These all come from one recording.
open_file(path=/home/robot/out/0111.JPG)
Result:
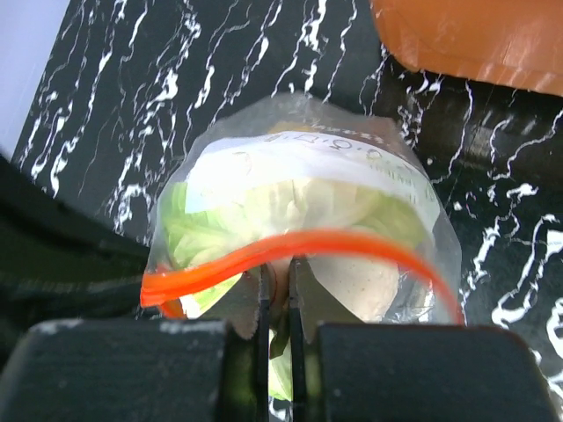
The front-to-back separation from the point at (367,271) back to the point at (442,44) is 4 inches.
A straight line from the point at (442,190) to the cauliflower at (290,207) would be 9 inches long.
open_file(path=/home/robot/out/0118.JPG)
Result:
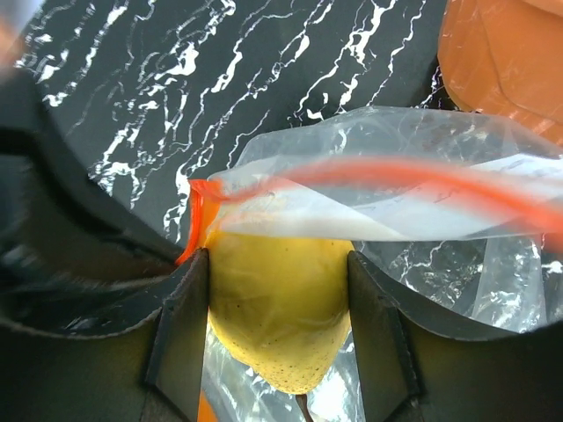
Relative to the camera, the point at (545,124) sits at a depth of 10 inches.
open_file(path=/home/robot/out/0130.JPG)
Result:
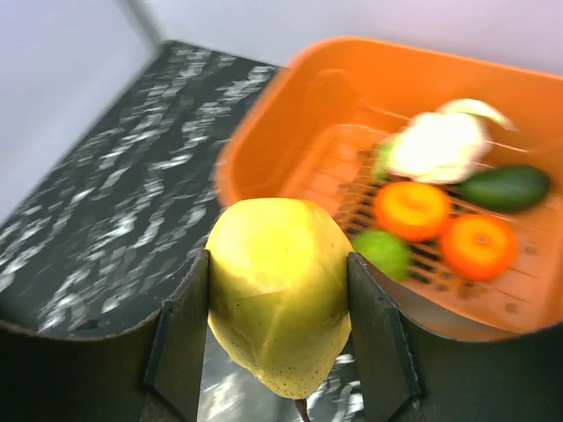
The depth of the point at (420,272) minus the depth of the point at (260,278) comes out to 12 inches.
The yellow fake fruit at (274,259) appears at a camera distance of 5 inches.
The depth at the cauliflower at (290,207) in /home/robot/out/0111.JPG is 5 inches.
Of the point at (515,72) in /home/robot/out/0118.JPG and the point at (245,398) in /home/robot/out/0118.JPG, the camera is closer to the point at (515,72) in /home/robot/out/0118.JPG.
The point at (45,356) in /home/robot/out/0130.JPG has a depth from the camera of 2 inches.
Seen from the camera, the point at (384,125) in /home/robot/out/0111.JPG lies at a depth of 13 inches.
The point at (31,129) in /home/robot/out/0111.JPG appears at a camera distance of 20 inches.
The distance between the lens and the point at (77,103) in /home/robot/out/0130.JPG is 28 inches.
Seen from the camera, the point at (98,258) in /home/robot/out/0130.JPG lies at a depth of 22 inches.
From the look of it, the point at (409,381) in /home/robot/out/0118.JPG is 3 inches from the camera.
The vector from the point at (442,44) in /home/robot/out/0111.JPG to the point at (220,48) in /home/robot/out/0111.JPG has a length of 10 inches.
